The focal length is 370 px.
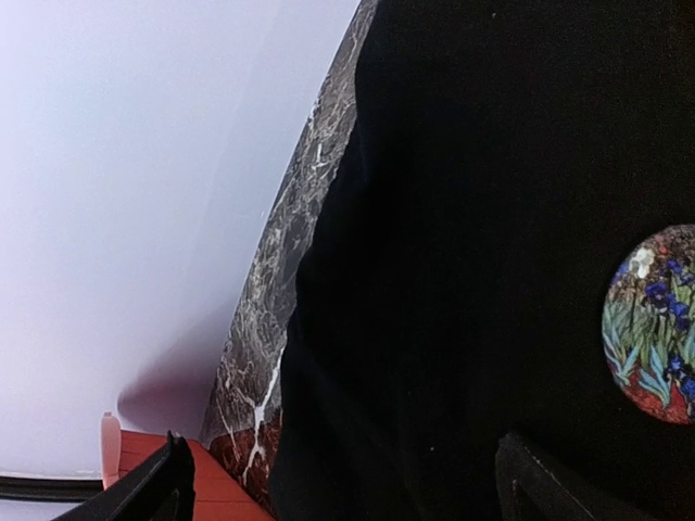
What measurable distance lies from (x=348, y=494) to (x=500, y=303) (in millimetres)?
110

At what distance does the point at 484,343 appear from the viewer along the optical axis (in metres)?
0.10

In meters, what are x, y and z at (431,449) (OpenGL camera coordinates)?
(0.032, -0.064, -0.113)

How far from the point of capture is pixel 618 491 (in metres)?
0.06

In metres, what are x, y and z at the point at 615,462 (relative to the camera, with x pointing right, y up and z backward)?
(0.068, -0.049, -0.065)

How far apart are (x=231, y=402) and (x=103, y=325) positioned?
13.4 centimetres

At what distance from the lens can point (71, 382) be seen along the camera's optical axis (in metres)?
0.30

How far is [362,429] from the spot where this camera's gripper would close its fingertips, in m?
0.05

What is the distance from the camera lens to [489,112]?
10.7 centimetres

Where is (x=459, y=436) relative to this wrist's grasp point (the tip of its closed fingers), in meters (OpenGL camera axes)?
(0.036, -0.001, -0.012)

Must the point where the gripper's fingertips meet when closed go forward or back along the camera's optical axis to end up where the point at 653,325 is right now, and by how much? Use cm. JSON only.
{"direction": "back", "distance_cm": 3.0}

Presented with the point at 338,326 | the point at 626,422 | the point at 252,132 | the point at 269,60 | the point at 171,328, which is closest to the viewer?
the point at 626,422

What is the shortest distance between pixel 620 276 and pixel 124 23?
0.26m

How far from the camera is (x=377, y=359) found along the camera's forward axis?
0.14m

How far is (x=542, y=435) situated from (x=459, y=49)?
12.9 centimetres

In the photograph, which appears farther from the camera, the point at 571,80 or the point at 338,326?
the point at 338,326

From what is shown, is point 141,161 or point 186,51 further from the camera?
point 141,161

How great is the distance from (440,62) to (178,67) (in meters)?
0.17

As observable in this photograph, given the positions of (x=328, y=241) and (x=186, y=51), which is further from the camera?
(x=186, y=51)

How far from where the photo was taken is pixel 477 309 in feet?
0.35

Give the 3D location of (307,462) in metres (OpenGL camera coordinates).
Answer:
(-0.015, -0.100, -0.168)

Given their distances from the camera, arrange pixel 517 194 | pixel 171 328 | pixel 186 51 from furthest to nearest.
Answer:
1. pixel 171 328
2. pixel 186 51
3. pixel 517 194

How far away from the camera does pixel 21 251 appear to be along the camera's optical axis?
0.703 ft

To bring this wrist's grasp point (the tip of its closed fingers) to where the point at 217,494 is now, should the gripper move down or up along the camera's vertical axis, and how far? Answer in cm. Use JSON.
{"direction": "down", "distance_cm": 10.4}

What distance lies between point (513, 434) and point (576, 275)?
0.04 metres

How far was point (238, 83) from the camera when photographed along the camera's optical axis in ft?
0.72

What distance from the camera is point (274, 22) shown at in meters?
0.20
